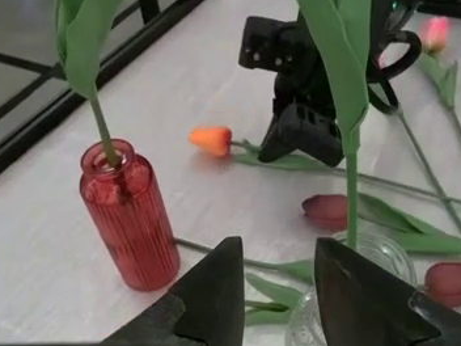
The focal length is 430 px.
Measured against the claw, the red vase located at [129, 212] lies left.
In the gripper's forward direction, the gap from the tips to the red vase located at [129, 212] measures 16.7 cm.
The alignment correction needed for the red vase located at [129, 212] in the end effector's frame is 8.6 cm to the left and 6.1 cm down.
